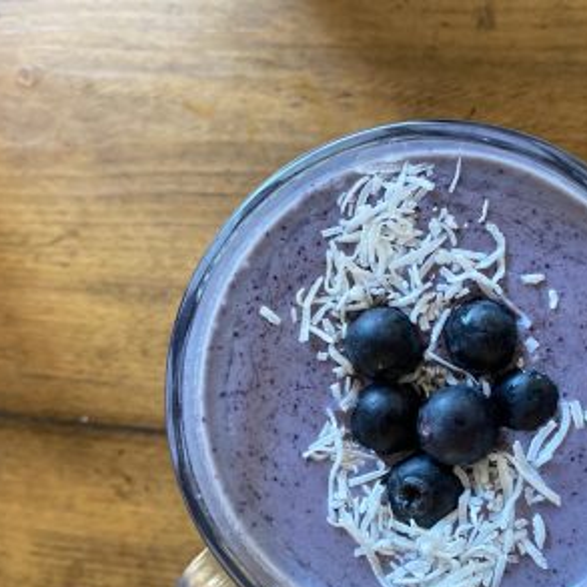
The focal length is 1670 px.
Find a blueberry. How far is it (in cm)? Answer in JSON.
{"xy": [383, 343], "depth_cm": 29.3}
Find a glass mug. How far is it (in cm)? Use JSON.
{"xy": [251, 583], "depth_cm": 31.9}
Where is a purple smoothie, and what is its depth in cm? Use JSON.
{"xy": [293, 397], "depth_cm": 30.9}
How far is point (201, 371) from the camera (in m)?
0.317
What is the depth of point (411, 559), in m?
0.303
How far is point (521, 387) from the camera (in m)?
0.294
